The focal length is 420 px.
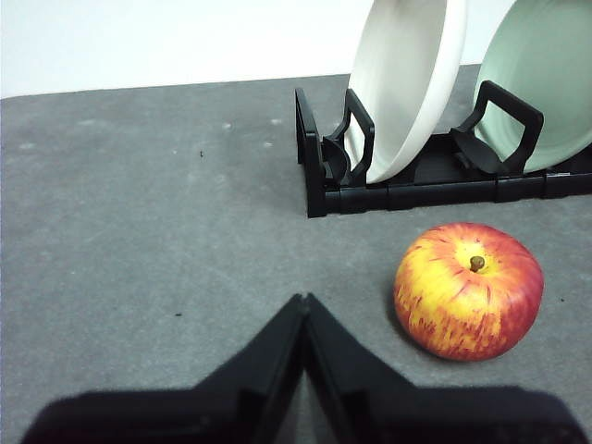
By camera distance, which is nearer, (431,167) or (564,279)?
(564,279)

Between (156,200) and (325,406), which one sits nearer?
(325,406)

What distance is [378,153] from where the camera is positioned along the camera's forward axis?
364 millimetres

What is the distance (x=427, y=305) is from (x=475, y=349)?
0.03m

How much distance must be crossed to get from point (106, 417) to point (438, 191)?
0.35 meters

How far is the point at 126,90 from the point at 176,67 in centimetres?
8.7

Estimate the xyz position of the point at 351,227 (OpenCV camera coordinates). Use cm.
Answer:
(4.1, 0.4, 35.3)

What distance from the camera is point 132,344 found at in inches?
10.23

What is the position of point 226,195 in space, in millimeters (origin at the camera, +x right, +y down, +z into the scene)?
(-73, -26, 402)

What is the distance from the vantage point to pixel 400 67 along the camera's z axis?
1.299 ft

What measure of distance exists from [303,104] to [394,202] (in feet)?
0.40

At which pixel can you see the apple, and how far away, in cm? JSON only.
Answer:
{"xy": [469, 289], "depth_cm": 20.8}

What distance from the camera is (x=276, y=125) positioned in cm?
54.2

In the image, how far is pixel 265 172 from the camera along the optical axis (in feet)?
1.44

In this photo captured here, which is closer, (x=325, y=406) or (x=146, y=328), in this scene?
(x=325, y=406)

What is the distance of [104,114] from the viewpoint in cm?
59.0

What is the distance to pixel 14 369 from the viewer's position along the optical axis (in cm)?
24.6

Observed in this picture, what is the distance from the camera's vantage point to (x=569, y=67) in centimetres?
37.2
